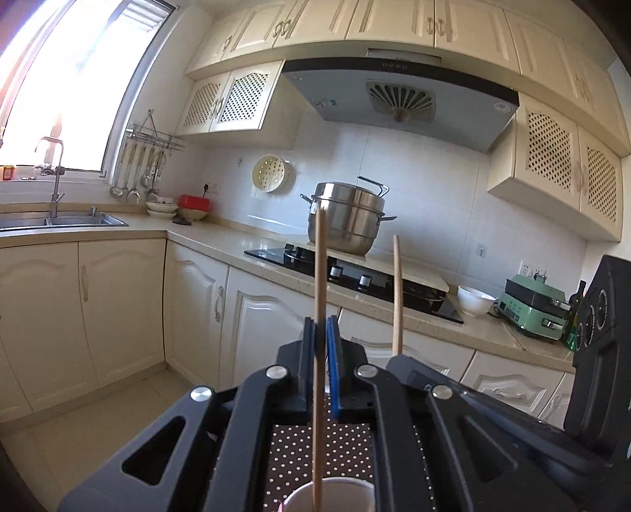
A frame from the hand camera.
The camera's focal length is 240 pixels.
<question>is point (289, 212) nearer to camera compared to point (381, 255)
Return a boolean.</question>
<answer>false</answer>
<question>Which object has the greater depth, point (397, 75) or point (444, 133)?</question>
<answer>point (444, 133)</answer>
<question>Tell me which of point (478, 302) and point (484, 173) sits nearer to the lens.</question>
<answer>point (478, 302)</answer>
